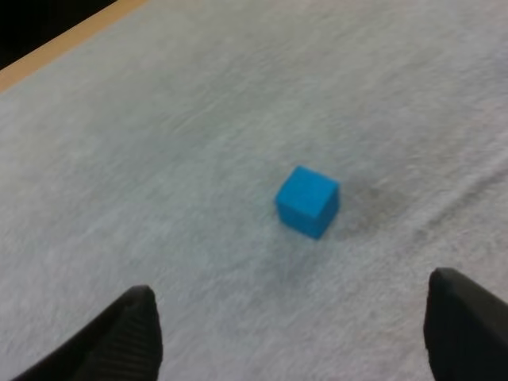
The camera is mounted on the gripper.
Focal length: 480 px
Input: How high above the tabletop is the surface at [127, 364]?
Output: 0.252m
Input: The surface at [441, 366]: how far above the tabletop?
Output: 0.235m
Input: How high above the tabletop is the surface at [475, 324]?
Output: 0.252m
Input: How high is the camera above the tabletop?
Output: 0.336m
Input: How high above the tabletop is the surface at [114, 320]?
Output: 0.259m
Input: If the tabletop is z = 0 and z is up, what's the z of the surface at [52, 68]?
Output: 0.000m
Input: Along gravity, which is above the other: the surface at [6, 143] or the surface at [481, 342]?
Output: the surface at [481, 342]
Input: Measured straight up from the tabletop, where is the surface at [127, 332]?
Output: 0.255m
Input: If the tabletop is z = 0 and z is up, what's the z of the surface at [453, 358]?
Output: 0.241m
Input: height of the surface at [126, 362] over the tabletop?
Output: 0.253m
